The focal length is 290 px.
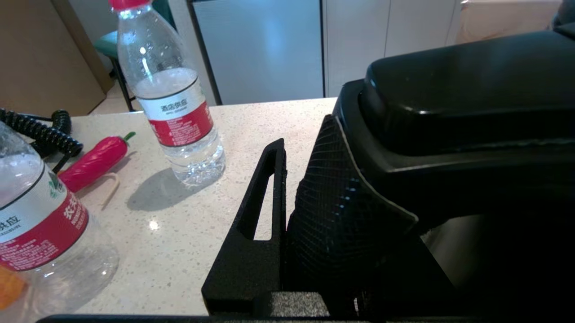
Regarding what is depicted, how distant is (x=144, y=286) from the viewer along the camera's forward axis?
0.26m

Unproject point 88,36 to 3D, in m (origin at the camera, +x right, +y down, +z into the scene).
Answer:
(-1.529, -0.999, 2.217)

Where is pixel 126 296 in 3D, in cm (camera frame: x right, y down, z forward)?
(-14.0, 11.5, 25.3)

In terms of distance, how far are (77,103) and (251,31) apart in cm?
147.0

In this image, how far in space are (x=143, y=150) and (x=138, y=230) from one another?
14.7 cm

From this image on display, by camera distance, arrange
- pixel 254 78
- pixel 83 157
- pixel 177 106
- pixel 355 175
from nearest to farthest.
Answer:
pixel 355 175 < pixel 177 106 < pixel 83 157 < pixel 254 78

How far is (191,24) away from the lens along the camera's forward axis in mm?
1547

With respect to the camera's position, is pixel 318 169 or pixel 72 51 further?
pixel 72 51

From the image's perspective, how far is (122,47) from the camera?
0.25 metres

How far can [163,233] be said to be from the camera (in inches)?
11.85

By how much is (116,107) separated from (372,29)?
1912 millimetres

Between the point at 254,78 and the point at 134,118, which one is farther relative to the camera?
the point at 254,78

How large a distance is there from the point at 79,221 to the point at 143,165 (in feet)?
0.55

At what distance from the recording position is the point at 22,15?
1735mm

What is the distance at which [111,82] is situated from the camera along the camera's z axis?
2460 mm

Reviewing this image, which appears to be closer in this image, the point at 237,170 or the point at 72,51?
the point at 237,170

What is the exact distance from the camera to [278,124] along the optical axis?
43.0cm

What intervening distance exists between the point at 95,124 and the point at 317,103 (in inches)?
14.58

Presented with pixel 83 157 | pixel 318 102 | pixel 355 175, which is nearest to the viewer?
pixel 355 175

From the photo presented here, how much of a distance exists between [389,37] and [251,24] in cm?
73.8

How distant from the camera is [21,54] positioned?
5.643 feet

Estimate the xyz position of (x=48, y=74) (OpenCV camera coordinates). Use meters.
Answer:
(-1.560, -0.600, 1.887)

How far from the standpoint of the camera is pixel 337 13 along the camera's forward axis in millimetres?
1490
